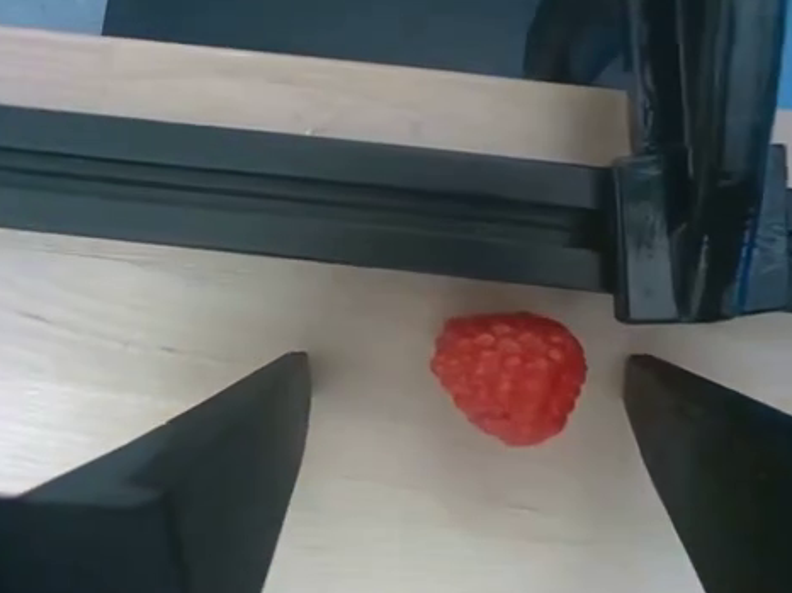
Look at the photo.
> Would you say the berry at 510,376 is less than 0.9 inches from the gripper's fingertips? Reply YES or NO.
YES
